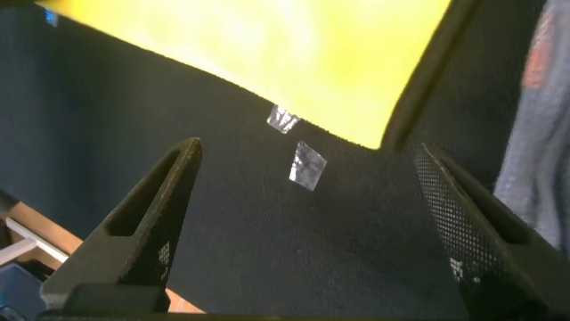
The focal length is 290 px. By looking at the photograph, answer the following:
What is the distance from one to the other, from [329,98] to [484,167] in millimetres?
84

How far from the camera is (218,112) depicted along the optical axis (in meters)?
0.192

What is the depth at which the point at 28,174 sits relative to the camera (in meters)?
0.305

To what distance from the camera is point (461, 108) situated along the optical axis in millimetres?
139

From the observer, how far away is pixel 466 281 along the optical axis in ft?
0.287

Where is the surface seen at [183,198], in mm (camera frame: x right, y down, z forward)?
(-36, 12, 104)

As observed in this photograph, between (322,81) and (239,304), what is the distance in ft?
0.640

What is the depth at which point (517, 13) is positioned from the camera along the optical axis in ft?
0.396

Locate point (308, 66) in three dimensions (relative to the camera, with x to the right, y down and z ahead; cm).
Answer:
(1.3, -5.1, 15.2)

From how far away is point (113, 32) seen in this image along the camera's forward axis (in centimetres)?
19.5

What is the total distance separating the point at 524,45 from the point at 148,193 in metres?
0.162

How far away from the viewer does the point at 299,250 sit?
202mm

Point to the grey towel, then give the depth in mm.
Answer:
[533,134], 110 mm

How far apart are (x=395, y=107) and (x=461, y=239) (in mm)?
74

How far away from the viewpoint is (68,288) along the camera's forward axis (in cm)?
6.3

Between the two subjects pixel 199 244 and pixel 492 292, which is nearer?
pixel 492 292

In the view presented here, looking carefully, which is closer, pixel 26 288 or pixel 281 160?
pixel 281 160

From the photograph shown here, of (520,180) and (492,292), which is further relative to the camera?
(520,180)
